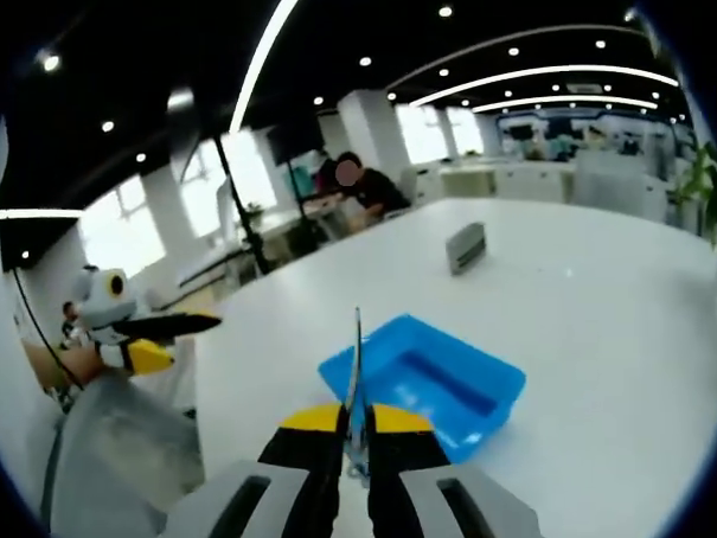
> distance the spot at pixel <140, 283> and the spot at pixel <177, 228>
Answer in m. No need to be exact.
1.1 m
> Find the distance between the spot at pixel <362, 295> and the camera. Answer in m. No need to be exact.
0.5 m
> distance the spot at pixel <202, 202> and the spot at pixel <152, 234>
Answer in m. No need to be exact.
1.0 m
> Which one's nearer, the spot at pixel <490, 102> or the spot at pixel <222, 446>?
the spot at pixel <222, 446>
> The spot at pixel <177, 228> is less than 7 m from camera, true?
yes
